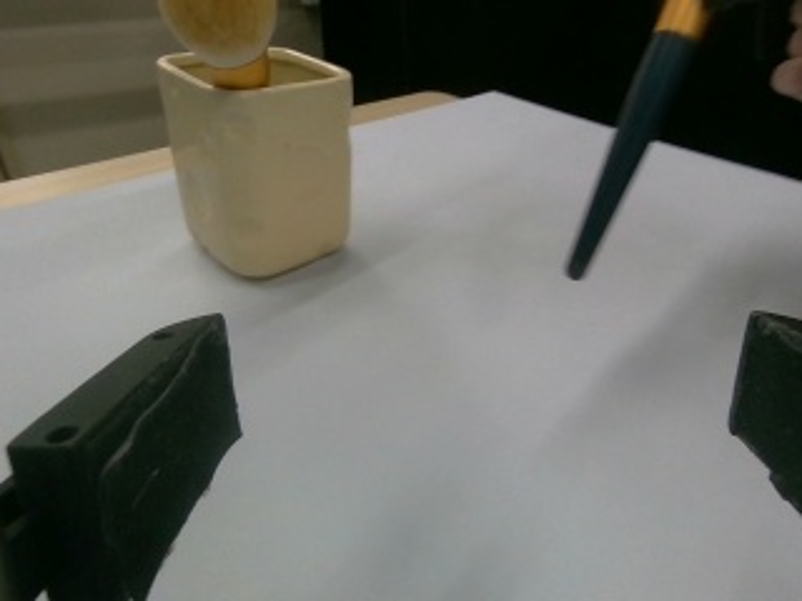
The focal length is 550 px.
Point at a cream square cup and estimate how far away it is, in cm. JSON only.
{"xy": [256, 161], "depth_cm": 26.9}
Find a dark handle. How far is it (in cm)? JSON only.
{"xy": [627, 138], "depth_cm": 20.7}
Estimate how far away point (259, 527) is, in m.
0.19
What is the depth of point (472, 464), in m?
0.22
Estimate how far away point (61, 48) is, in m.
1.25
